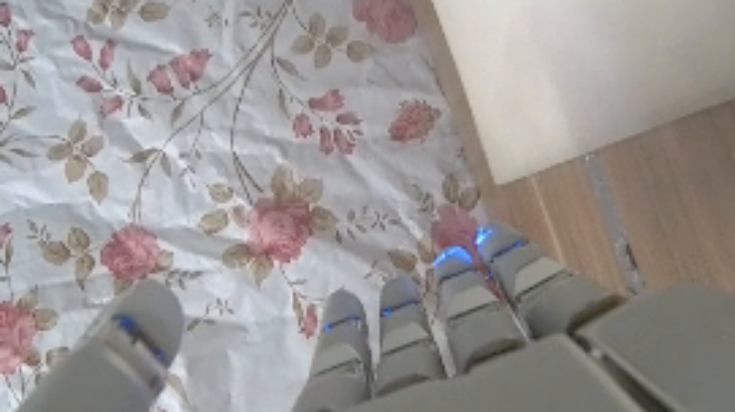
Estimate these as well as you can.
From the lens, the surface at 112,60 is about 0.523 m away.
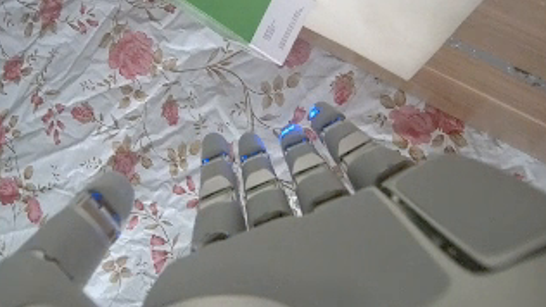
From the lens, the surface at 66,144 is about 0.645 m away.
